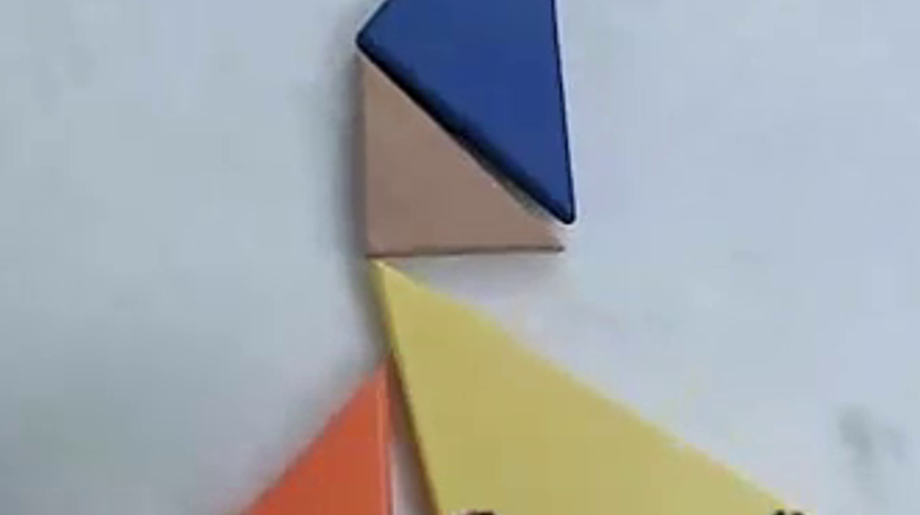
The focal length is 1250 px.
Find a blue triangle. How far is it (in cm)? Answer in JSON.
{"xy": [461, 34], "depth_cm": 20.0}
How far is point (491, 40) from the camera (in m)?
0.201
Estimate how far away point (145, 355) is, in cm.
20.3
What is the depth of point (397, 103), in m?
0.200
